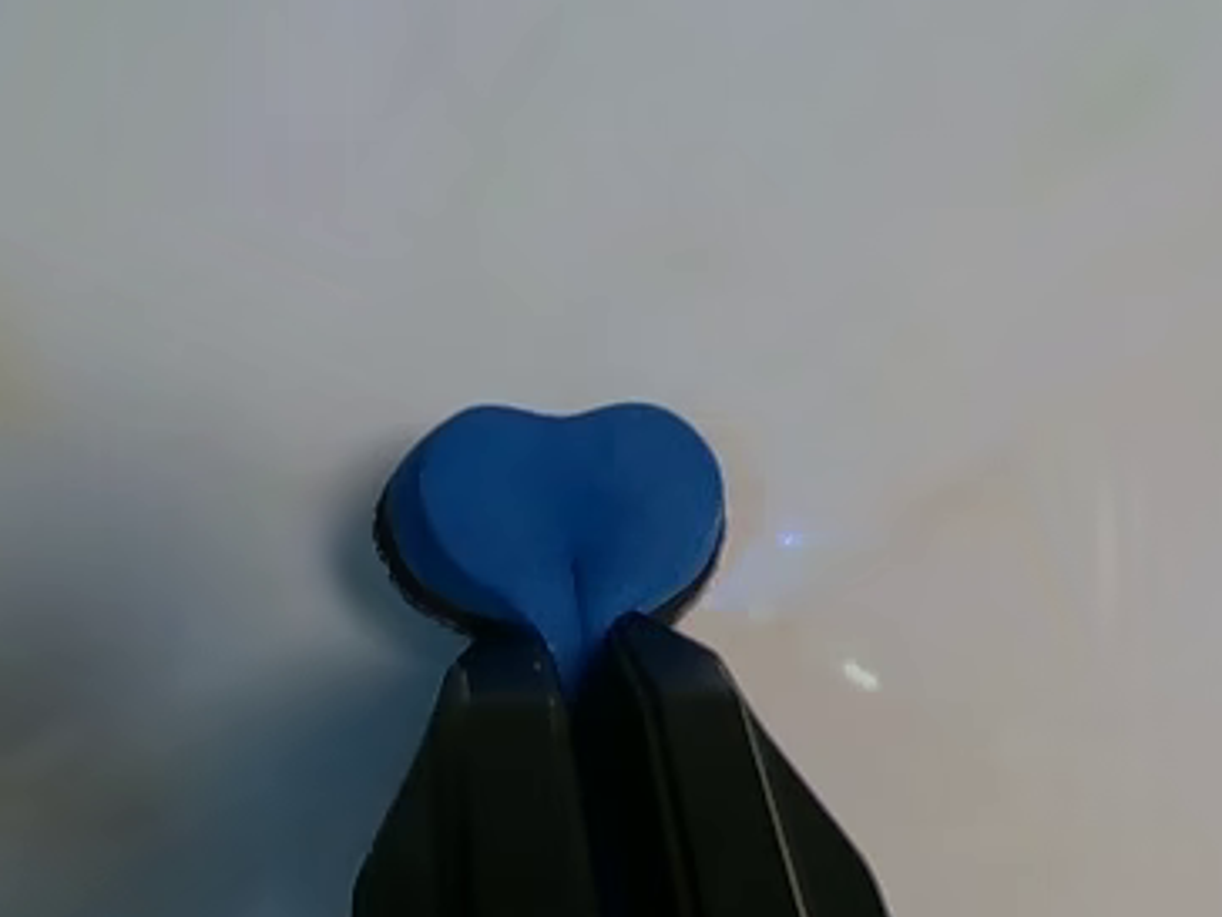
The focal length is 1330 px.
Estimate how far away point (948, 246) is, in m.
0.175
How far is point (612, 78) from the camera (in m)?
0.182
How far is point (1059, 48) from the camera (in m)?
0.178
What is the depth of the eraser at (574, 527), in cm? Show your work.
Physical size ~ 3.3 cm
Opposite edges: (423, 439), (693, 596)
Size in the image = sqrt((693 - 423)**2 + (596 - 439)**2) = 312 px
Distance = focal length * physical size / size in the image = 1330 * 3.3 / 312 = 14.1 cm
